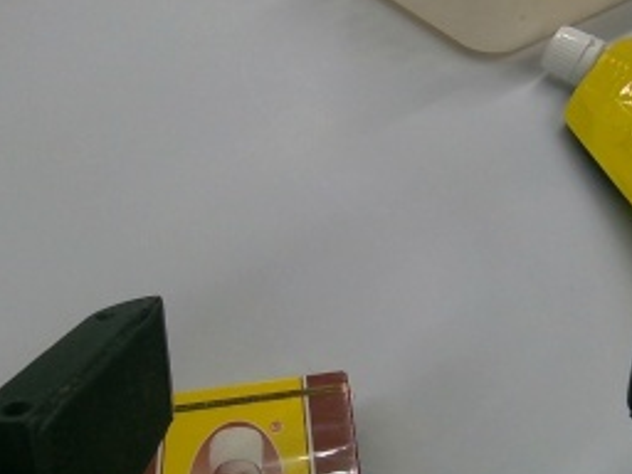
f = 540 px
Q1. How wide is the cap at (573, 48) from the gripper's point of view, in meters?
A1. 0.020 meters

